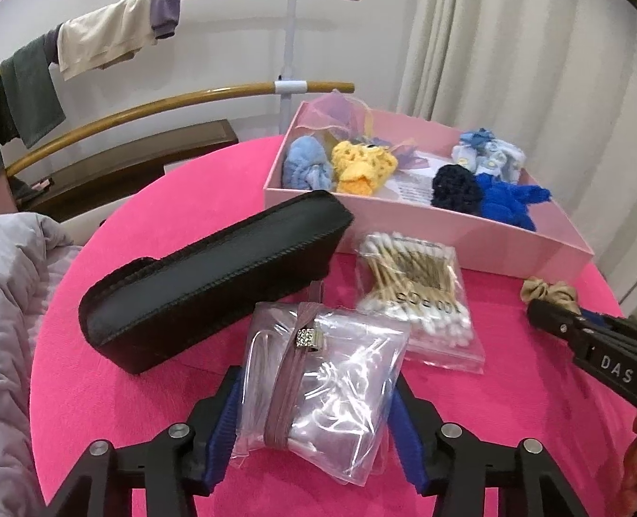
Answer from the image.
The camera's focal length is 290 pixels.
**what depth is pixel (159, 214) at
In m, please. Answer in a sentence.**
Pixel (159, 214) sits 0.203 metres from the camera.

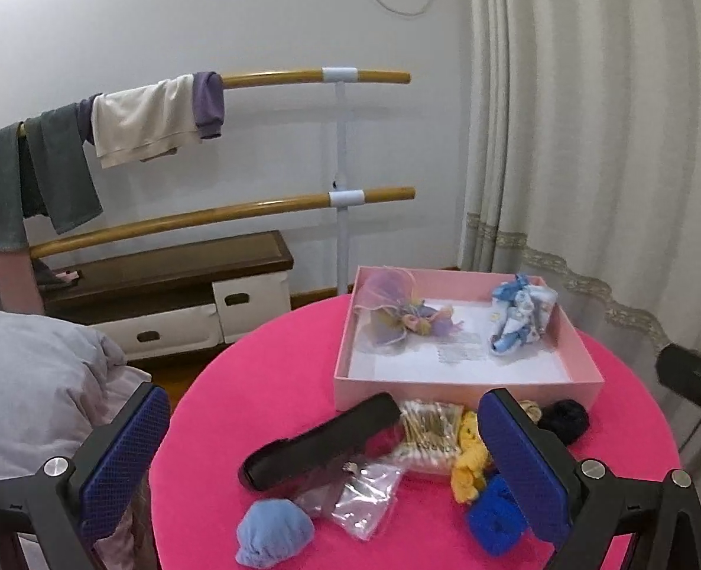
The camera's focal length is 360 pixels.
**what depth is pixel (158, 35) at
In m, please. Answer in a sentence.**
Pixel (158, 35) sits 1.022 metres from the camera.

